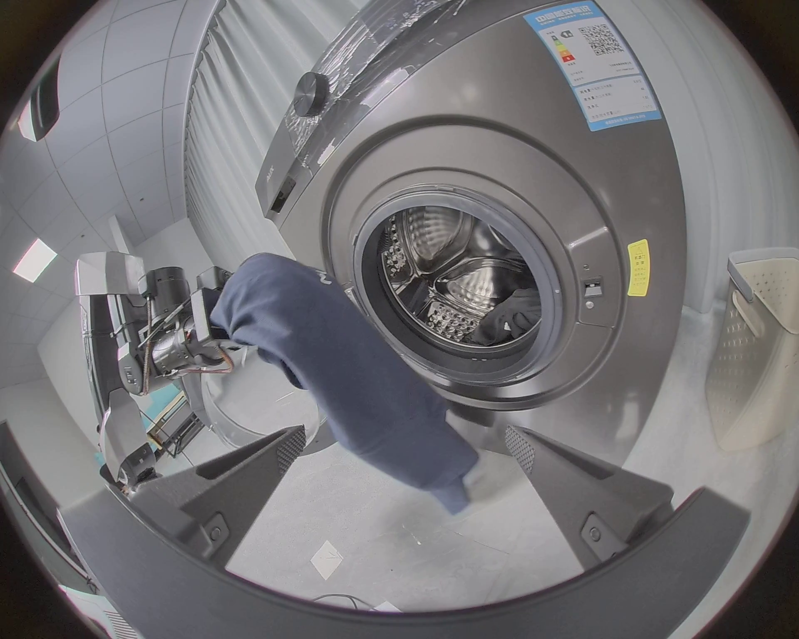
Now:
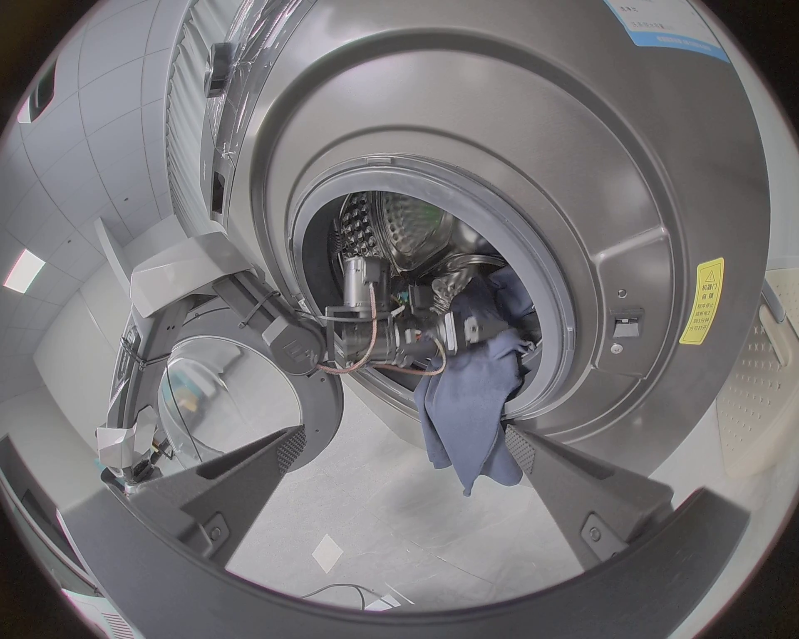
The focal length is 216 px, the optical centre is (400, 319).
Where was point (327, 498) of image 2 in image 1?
[344, 489]
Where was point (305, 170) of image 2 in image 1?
[373, 186]
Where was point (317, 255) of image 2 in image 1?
[366, 252]
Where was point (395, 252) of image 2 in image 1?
[417, 257]
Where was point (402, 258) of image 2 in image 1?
[423, 263]
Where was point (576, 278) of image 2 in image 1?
[557, 258]
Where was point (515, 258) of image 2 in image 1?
[520, 247]
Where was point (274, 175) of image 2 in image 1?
[343, 187]
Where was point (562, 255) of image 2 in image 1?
[547, 244]
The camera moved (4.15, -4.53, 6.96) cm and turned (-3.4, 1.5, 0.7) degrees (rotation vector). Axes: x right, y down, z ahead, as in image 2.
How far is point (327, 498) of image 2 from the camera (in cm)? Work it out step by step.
Match in image 1: (344, 489)
Lens distortion: too large to triangulate
Depth ≈ 56.4 cm
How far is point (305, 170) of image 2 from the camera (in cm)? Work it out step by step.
Match in image 1: (373, 186)
Lens distortion: too large to triangulate
Depth ≈ 15.3 cm
